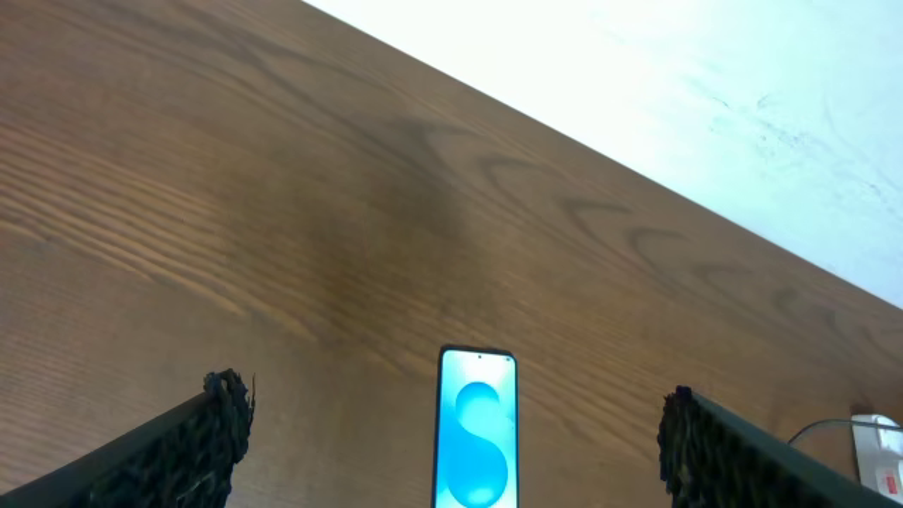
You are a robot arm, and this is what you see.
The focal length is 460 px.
Before grasping the phone at pixel (474, 449), what lateral and vertical alignment move is needed? Round it.
=> Right by 2 cm, down by 25 cm.
What's the remaining forward stroke to the phone at pixel (474, 449)? Round it.
=> 21 cm.
